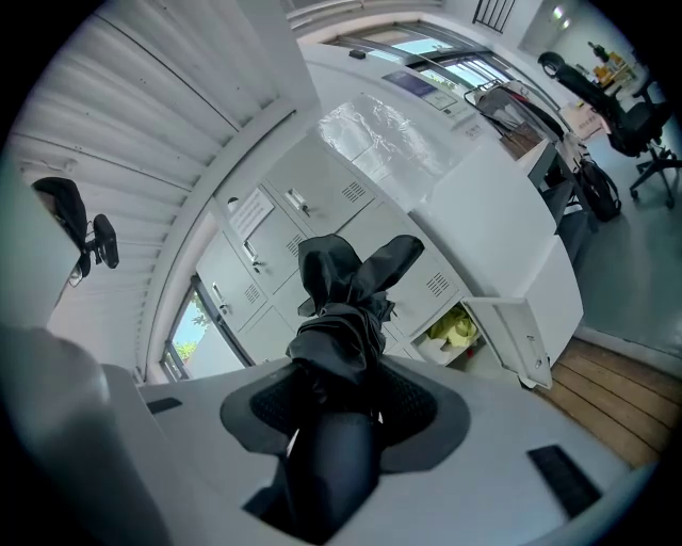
The spot at x=244, y=255 is how far from the camera? (in centimetres) Digits only.
65.2
Guess how far the spot at x=471, y=156 is from the lens. (in centimetres) Digits only.
43.7
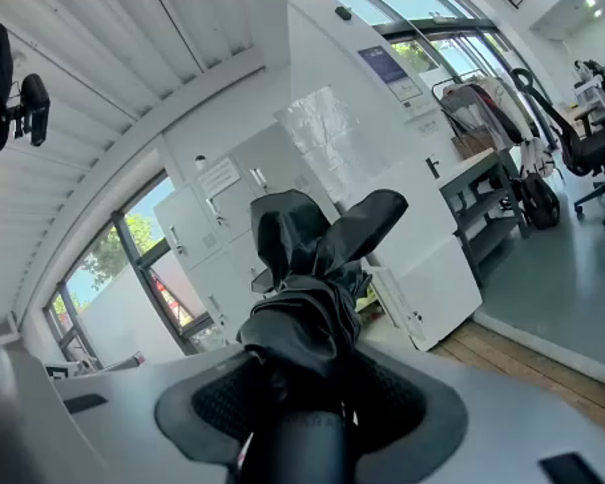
The umbrella at x=306, y=297 is how far from the camera? (in centimetres) Digits only.
10.0
Guess how far the spot at x=482, y=265 is from the lens. (in centimetres) Digits only.
125.5
